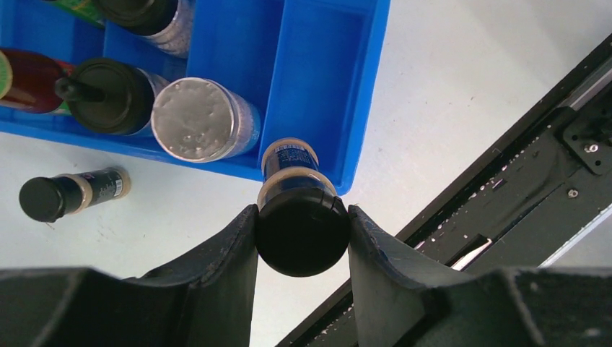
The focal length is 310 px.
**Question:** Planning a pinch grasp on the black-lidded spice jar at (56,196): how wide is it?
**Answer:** 0.037 m.

